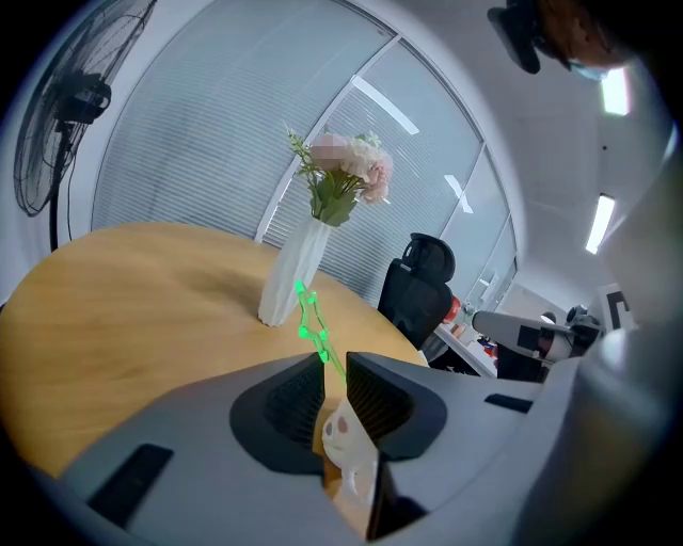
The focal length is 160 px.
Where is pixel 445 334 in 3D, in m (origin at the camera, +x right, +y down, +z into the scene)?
(0.871, 0.510, 1.144)

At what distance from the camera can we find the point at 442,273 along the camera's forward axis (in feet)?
1.965

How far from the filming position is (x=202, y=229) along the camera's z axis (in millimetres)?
478

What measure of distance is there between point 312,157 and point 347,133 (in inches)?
29.86

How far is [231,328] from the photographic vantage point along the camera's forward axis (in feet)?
0.723

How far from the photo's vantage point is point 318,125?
60.0 cm

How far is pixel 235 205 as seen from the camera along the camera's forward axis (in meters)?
0.642

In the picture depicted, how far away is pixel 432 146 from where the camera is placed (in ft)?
2.687

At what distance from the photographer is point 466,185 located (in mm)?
1040

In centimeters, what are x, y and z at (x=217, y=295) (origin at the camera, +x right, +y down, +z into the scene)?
(-23.5, 4.5, 26.3)

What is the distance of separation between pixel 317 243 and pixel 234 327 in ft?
0.631

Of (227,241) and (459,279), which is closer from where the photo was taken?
(227,241)

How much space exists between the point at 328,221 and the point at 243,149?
693 millimetres

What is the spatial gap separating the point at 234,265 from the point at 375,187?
0.408 m

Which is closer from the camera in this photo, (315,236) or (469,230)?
(315,236)

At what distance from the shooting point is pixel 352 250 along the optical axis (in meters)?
0.935

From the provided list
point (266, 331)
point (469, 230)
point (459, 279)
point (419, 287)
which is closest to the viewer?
point (266, 331)
